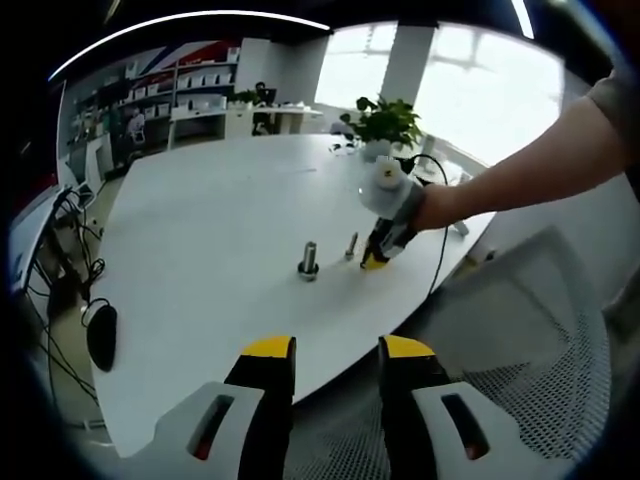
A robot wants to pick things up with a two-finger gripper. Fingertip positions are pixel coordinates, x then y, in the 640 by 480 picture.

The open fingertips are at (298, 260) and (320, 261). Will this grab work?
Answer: Yes

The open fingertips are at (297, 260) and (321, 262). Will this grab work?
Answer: Yes

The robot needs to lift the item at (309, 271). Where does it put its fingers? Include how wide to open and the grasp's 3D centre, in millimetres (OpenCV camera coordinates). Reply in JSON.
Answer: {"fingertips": [[293, 257], [324, 264]], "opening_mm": 51, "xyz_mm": [-39, 27, 337]}

